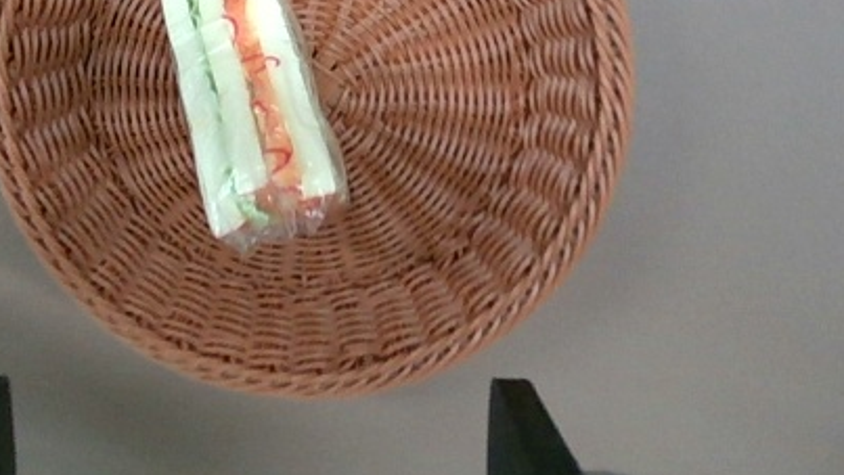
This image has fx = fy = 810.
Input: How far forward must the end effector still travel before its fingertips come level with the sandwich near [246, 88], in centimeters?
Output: 16.3 centimeters ahead.
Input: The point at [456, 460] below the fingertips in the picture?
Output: Yes.
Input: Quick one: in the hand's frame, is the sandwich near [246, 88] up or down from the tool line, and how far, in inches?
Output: It's 1.7 inches up in the gripper's frame.
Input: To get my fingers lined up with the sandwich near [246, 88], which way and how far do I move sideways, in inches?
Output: Looks like 0.6 inches left.
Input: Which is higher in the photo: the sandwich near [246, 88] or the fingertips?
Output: In the photo, the sandwich near [246, 88] appears higher than the fingertips.
